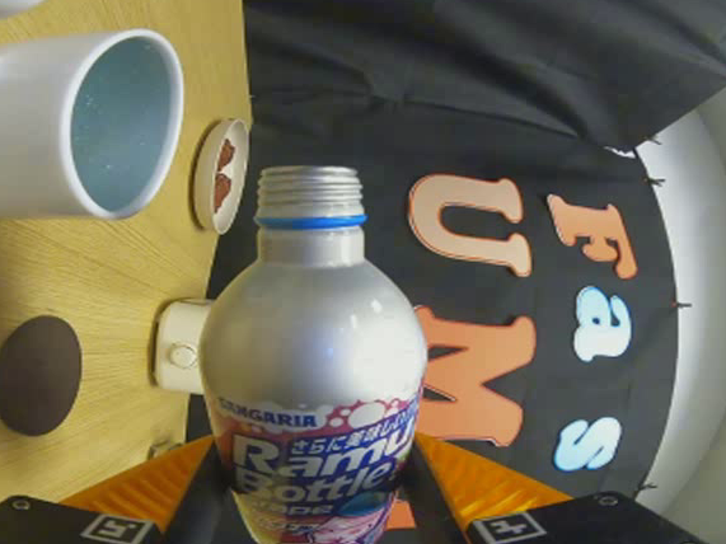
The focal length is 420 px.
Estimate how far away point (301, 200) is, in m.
0.098
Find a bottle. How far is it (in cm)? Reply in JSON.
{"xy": [312, 351], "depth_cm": 9.4}
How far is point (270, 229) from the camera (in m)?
0.103
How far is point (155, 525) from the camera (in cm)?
7.7
